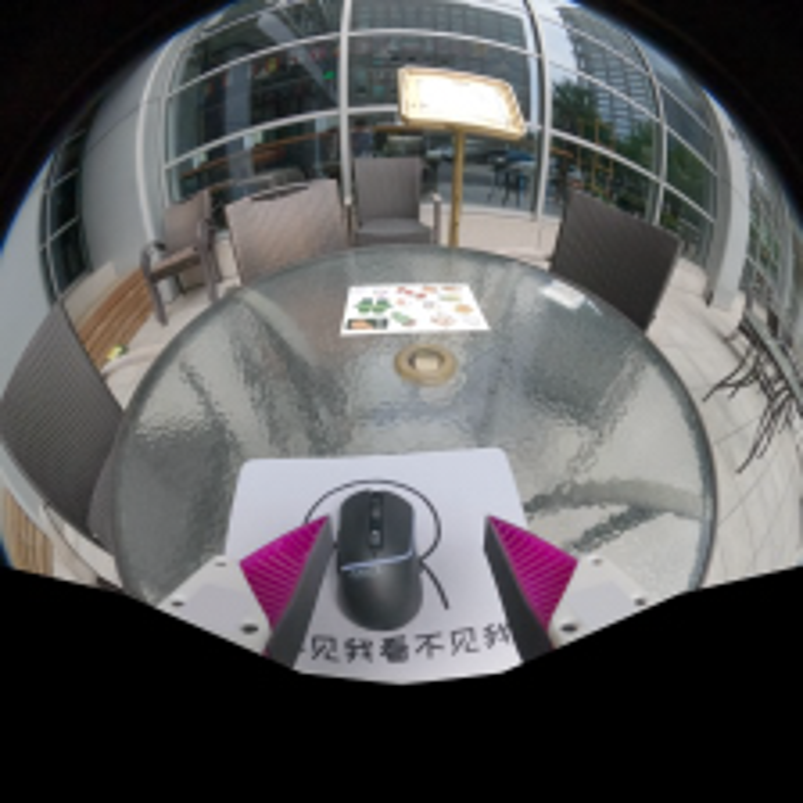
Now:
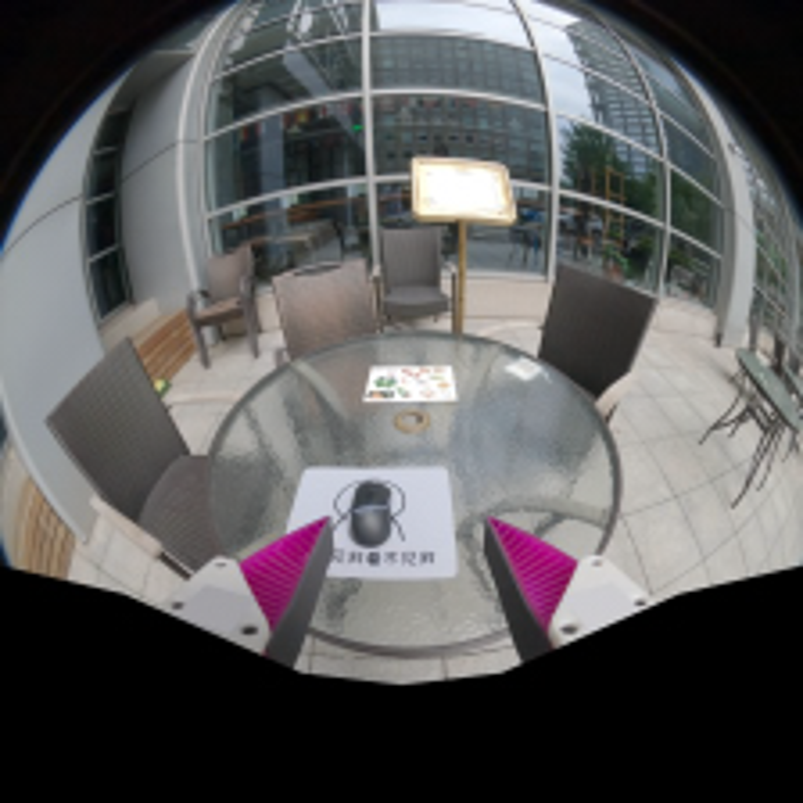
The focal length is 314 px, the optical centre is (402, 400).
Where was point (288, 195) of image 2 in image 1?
[252, 133]
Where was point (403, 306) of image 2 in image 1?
[379, 238]
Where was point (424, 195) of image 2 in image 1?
[415, 101]
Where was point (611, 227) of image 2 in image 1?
[602, 174]
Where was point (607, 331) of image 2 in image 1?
[627, 268]
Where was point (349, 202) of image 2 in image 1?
[318, 138]
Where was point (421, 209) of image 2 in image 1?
[410, 113]
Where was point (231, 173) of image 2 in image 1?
[193, 127]
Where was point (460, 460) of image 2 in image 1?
[520, 430]
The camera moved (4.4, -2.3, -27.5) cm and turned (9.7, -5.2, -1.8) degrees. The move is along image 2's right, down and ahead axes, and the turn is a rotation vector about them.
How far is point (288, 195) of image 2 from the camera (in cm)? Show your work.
Same point in image 1: (252, 133)
Lens distortion: too large to triangulate
Estimated depth ≈ 252.4 cm
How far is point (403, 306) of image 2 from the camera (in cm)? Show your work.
Same point in image 1: (379, 238)
Lens distortion: too large to triangulate
Estimated depth ≈ 227.8 cm
